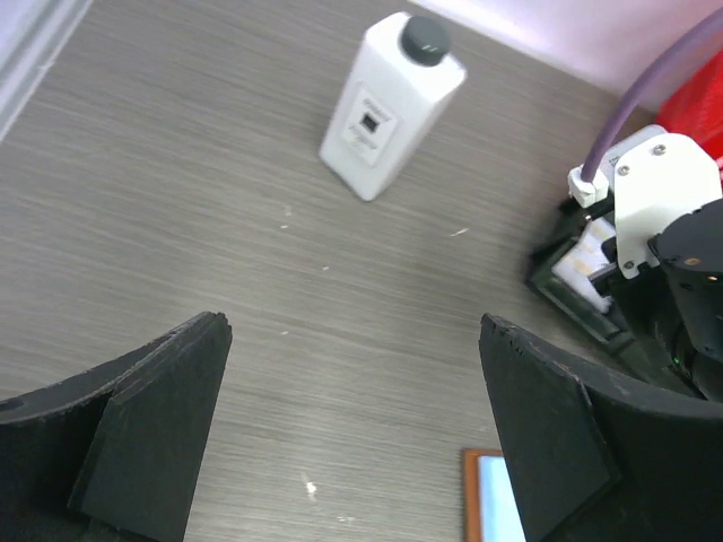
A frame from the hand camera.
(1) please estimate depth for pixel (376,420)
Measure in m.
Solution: 0.379 m
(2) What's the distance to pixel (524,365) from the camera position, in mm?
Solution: 109 mm
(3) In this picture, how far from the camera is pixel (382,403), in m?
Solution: 0.386 m
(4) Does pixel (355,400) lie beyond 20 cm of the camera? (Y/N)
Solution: Y
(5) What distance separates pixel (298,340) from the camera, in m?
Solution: 0.382 m
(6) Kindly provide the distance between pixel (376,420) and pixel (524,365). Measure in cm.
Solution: 29.0 cm
